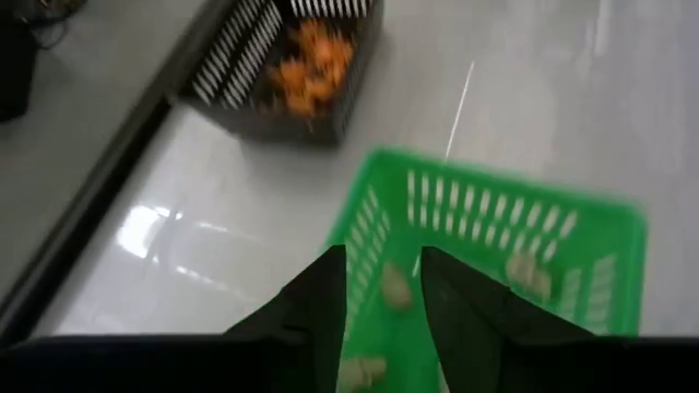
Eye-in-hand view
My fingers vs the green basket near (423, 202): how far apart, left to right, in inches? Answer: 1.0 in right
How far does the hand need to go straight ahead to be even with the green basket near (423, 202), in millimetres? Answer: about 67 mm
